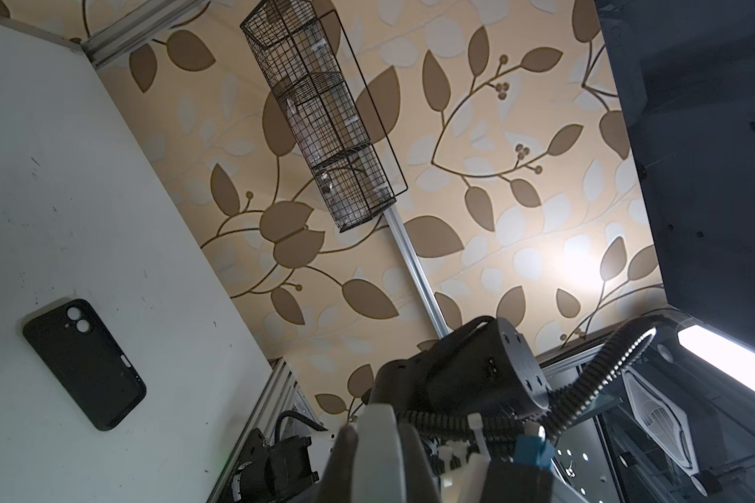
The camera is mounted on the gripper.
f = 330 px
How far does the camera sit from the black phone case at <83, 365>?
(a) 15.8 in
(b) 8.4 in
(a)
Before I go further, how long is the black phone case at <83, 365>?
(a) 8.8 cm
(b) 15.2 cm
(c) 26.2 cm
(b)
